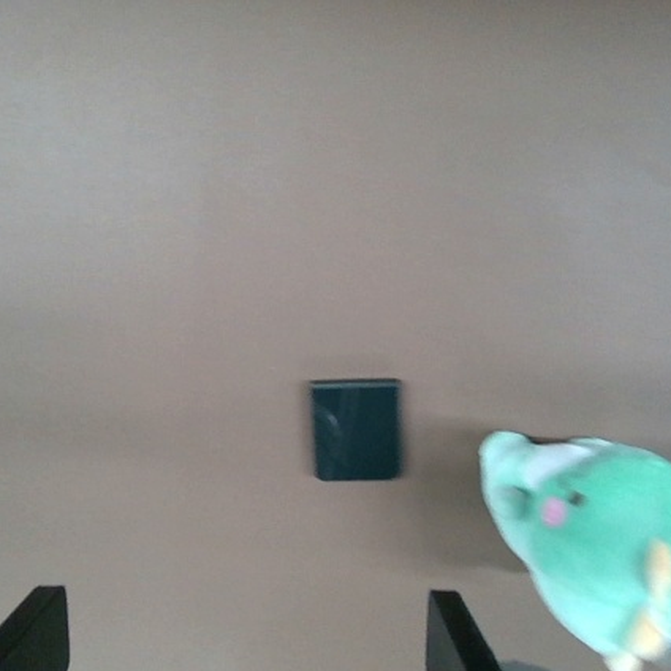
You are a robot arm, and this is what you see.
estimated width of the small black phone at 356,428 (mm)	75
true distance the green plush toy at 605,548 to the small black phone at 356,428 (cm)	21.9
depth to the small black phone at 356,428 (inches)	20.1
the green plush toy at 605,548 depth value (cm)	33.4
